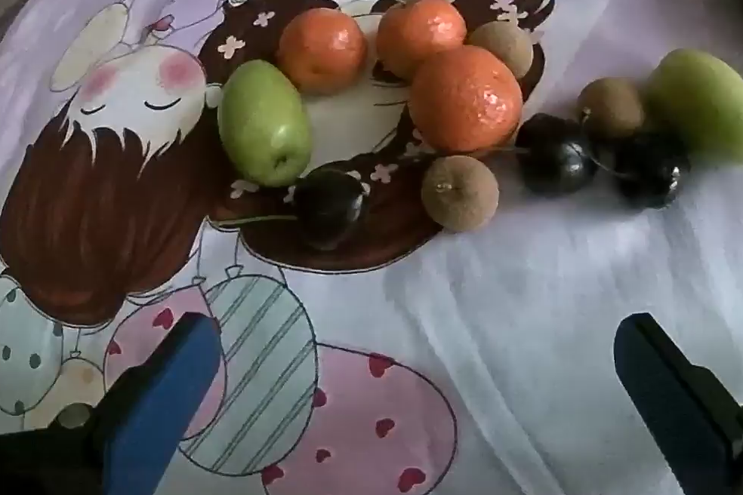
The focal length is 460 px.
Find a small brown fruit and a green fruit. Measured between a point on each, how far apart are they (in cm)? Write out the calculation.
Small brown fruit: pixel (461, 195), depth ≈ 15.0 cm
Green fruit: pixel (260, 117), depth ≈ 16.5 cm
Offset across the image ≈ 7.8 cm
Depth offset = 16.5 − 15.0 = 1.5 cm
Total distance = √(offset across the image² + depth offset²) = √(7.8² + 1.5²) = 7.9 cm
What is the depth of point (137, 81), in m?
0.209
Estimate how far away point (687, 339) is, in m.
0.130
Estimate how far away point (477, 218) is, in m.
0.153
